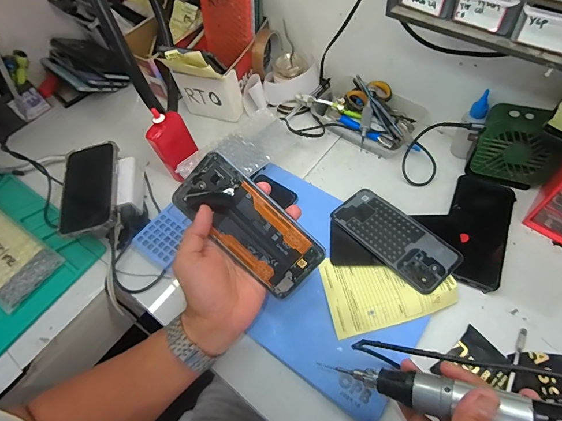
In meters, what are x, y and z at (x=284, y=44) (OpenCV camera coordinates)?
(0.008, -0.299, 0.618)

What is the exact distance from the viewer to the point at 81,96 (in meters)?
0.693

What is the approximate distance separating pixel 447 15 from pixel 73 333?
57.6 cm

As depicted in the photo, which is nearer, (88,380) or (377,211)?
(88,380)

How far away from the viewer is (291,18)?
1.906 feet

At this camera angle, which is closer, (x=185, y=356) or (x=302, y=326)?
(x=185, y=356)

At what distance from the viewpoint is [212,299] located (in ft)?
1.110

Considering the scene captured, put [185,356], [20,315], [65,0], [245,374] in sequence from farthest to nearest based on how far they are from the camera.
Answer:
[65,0] → [20,315] → [245,374] → [185,356]

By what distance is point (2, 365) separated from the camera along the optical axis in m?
0.442

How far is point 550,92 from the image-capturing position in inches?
15.97

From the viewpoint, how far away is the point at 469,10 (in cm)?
29.4

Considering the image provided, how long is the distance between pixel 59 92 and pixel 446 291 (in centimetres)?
75.4

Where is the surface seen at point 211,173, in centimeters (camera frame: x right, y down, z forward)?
(-7.5, -4.1, 38.0)

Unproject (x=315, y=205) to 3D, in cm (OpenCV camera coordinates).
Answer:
(5.1, -0.7, 49.4)

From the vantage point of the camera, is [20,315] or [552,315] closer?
[552,315]

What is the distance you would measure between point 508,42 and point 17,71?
73.6 centimetres

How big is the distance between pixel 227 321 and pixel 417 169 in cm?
35.8

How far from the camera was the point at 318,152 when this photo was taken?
0.556 meters

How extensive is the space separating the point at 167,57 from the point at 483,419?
534 mm

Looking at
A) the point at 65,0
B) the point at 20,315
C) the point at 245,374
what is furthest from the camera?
the point at 65,0

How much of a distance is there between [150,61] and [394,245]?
49.8 centimetres

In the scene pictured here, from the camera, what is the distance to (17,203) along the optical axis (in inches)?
22.49

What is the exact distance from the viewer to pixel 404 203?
0.477 meters
